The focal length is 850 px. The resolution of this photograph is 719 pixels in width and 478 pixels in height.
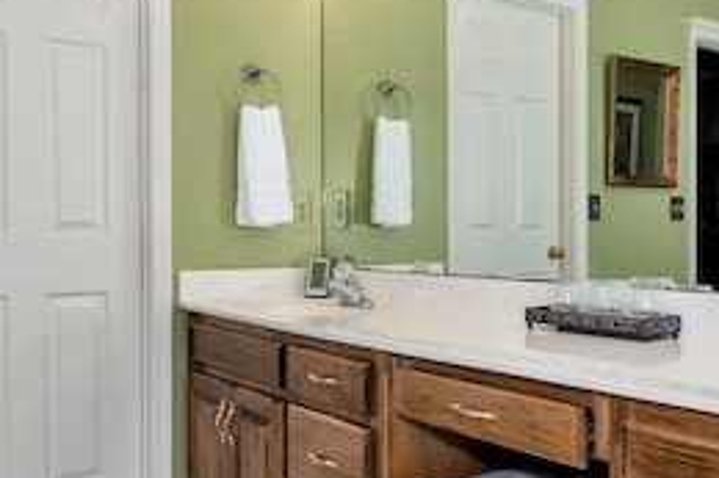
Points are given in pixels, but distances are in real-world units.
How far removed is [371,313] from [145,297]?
0.79m

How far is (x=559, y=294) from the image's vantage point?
2.16 metres

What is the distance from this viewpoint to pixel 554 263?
2220mm

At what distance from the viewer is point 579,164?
217 centimetres

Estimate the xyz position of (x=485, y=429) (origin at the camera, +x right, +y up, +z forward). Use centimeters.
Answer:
(24, -36, 160)

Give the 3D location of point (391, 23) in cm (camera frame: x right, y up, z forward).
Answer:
(11, 70, 282)

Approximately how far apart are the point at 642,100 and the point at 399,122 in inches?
37.4

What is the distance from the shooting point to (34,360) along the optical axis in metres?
2.63

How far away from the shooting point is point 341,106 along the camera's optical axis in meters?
3.02

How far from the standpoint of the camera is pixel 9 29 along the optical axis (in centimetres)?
258

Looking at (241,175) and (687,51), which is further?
(241,175)

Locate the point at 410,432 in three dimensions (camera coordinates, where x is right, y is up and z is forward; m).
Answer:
(0.12, -0.43, 1.88)

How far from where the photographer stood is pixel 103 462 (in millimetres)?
2751

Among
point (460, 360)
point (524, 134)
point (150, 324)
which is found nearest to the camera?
point (460, 360)

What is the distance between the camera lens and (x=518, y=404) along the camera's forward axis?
4.97 feet

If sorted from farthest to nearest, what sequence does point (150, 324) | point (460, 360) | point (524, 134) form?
point (150, 324) → point (524, 134) → point (460, 360)

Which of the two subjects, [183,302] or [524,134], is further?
[183,302]

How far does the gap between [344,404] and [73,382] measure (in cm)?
114

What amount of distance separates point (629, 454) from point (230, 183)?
188 centimetres

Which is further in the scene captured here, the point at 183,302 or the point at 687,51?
the point at 183,302

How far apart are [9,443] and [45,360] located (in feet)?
0.87

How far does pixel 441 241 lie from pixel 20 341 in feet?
4.28

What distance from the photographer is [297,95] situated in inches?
120
